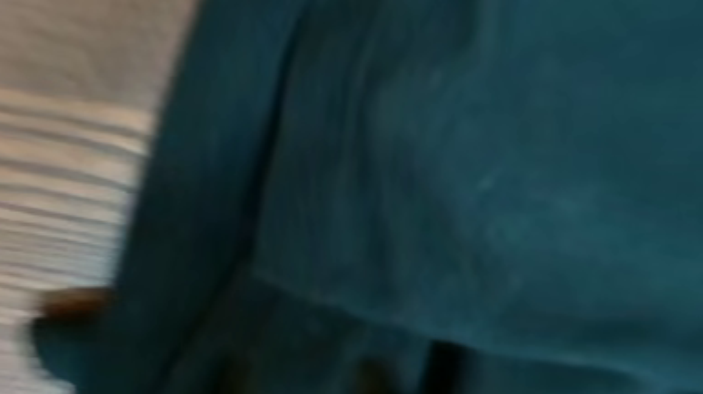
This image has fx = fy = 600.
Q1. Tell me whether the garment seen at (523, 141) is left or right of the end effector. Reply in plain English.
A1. With respect to the fingers, the garment is located on the right.

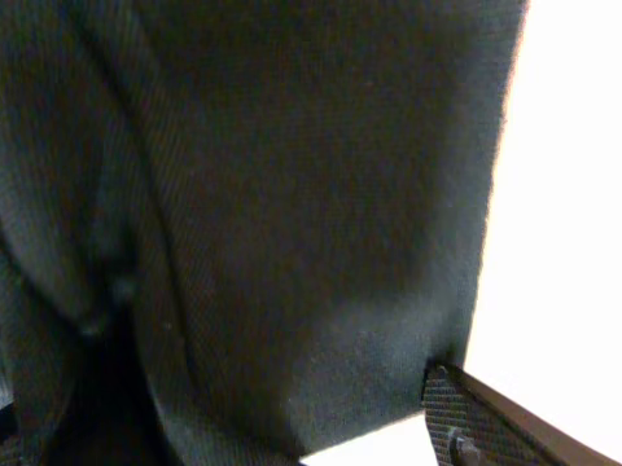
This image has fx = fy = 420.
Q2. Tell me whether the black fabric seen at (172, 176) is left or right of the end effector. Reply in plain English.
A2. With respect to the fingers, the black fabric seen at (172, 176) is located on the left.

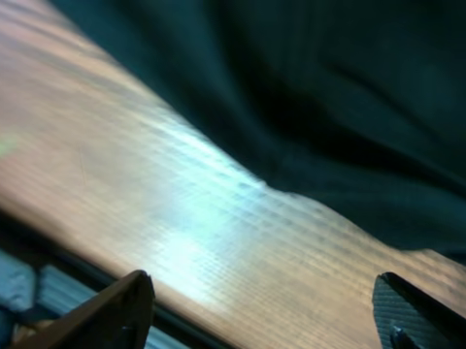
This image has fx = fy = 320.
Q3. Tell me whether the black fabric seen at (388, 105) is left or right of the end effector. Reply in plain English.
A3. With respect to the fingers, the black fabric seen at (388, 105) is located on the right.

